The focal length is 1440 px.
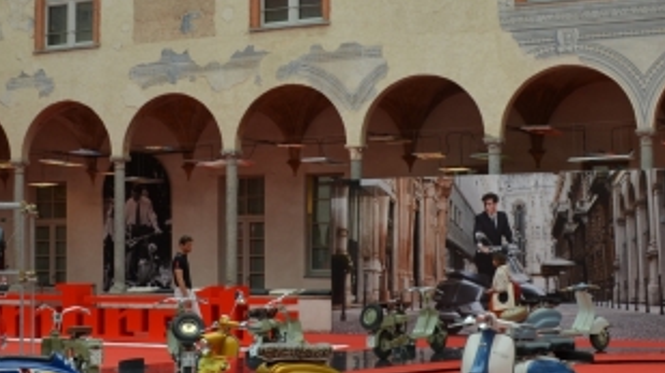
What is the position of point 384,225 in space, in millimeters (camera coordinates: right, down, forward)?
(830, 620, 23247)

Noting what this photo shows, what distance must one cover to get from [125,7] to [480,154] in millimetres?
6996

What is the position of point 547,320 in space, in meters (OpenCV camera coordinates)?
(2.26, 1.40, 15.26)

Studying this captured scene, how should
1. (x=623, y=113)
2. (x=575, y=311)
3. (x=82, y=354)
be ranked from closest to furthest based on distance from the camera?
1. (x=82, y=354)
2. (x=575, y=311)
3. (x=623, y=113)

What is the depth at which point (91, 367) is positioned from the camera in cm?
1406

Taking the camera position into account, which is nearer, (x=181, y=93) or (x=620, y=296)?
(x=620, y=296)

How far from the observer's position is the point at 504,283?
61.7 feet

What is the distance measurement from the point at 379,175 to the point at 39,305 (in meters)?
8.89

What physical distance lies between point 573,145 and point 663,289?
495 cm

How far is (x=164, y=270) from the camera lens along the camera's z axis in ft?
96.6

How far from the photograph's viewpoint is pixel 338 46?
79.0 feet

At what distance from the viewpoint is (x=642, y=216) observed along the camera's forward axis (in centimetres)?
2107

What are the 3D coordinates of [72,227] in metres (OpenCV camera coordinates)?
(-5.57, 0.87, 30.76)

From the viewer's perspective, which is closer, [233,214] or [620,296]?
[620,296]

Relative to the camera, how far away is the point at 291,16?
24833mm

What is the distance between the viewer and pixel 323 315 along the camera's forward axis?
24538 mm

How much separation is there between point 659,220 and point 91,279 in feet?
44.8

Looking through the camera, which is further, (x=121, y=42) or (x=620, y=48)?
(x=121, y=42)

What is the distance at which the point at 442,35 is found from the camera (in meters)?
23.2

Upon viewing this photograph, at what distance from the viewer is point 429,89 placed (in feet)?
85.4

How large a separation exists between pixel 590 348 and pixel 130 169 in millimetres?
12642

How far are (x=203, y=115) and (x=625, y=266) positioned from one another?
34.7 feet

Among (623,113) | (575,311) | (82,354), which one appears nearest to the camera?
(82,354)
